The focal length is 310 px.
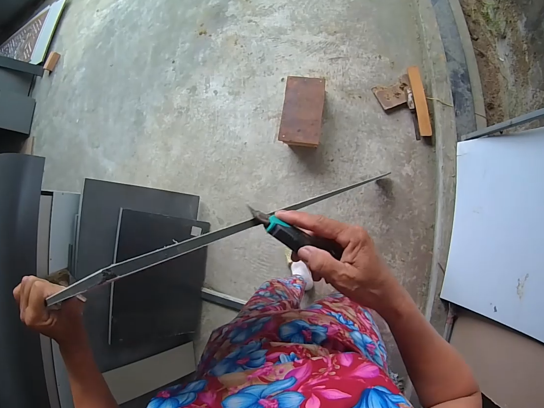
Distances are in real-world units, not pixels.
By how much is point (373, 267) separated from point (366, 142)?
3.411ft

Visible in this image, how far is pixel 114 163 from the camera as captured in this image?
1484mm

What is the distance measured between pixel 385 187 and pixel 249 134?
62.9 cm

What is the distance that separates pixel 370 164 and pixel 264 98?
54.9cm

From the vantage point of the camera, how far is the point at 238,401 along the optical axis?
0.23 m

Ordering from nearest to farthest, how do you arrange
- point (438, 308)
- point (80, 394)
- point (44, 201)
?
point (80, 394) < point (44, 201) < point (438, 308)

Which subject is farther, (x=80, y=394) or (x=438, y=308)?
(x=438, y=308)

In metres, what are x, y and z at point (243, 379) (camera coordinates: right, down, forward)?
(-0.024, 0.169, 0.257)

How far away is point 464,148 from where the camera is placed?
0.95 meters

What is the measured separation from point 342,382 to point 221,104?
4.365 ft

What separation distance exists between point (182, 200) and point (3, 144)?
174.8 cm

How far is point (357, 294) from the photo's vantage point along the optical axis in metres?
0.27

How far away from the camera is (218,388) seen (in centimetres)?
24.8

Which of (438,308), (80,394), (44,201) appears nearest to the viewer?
(80,394)

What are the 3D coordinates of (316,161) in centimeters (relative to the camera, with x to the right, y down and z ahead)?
(19.0, -17.8, 126.4)

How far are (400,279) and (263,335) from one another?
0.94 meters

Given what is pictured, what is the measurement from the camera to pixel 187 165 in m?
1.41

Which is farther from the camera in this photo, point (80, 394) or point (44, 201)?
point (44, 201)

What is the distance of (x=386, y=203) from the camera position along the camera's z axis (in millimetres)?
1181

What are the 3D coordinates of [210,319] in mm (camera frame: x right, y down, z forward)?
(-278, 528, 1303)

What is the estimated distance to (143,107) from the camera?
148.2 centimetres

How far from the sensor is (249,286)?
133.2 centimetres
